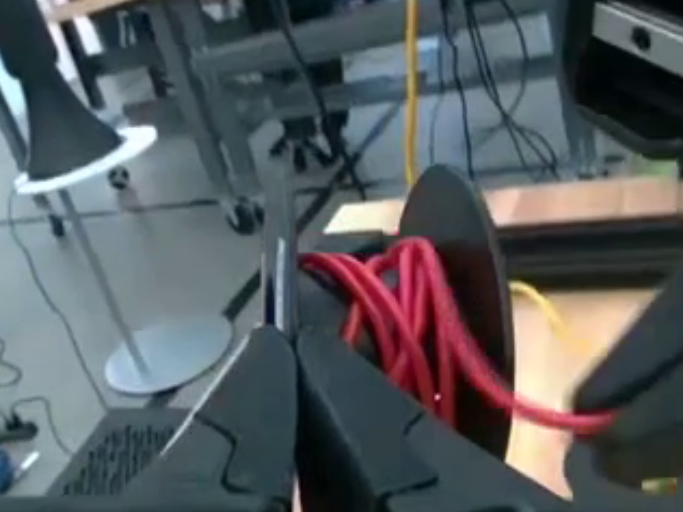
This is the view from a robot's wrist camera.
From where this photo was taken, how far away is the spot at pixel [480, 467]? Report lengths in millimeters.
66 mm.
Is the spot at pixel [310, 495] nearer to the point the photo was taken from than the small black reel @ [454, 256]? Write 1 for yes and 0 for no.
1
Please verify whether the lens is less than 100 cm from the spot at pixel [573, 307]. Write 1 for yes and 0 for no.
1
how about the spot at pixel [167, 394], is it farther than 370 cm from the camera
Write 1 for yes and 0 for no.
0
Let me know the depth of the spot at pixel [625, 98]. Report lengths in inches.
7.7 in.
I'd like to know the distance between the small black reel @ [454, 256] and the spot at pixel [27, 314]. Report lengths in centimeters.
263.3 cm.
